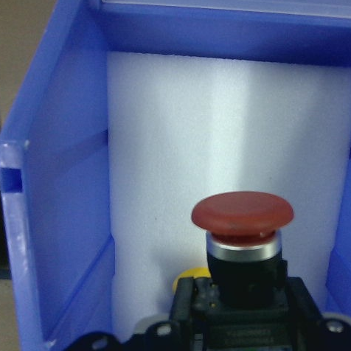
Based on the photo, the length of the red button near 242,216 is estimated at 42mm.
